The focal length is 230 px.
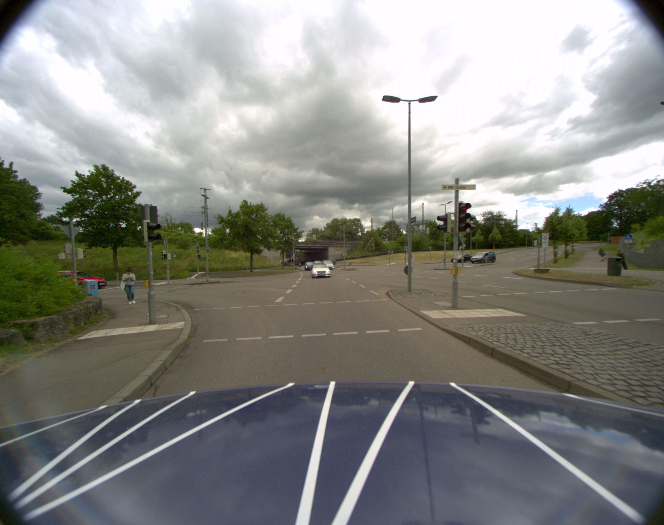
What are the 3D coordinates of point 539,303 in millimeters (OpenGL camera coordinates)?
(6633, -1237, -7514)

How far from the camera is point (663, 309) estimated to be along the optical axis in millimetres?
6266

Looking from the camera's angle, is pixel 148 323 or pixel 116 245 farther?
pixel 116 245

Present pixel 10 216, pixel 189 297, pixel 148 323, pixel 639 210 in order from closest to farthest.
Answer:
pixel 148 323
pixel 189 297
pixel 10 216
pixel 639 210

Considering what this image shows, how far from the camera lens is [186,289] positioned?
18.2 m

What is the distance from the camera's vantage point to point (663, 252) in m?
17.1

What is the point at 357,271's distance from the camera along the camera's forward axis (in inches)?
1140

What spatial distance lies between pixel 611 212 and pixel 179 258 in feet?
352

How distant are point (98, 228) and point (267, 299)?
2526cm

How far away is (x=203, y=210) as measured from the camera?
54137 mm

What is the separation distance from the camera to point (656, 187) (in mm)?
52473

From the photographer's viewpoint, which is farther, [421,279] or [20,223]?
[20,223]

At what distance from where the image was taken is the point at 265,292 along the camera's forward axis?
14213 mm

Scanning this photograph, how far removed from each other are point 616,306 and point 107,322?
50.2ft

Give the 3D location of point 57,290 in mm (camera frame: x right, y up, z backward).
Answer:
(-7470, -675, -6311)

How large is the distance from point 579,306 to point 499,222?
8825cm

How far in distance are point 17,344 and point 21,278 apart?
2.59 metres

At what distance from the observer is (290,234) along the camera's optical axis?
43.6 meters

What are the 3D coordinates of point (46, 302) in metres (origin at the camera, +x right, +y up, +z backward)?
(-7.00, -0.90, -5.69)

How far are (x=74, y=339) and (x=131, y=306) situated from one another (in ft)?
18.4

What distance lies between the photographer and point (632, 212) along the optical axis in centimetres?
6250

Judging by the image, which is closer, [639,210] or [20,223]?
[20,223]

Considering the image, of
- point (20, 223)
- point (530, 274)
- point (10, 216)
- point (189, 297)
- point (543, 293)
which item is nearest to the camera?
point (543, 293)
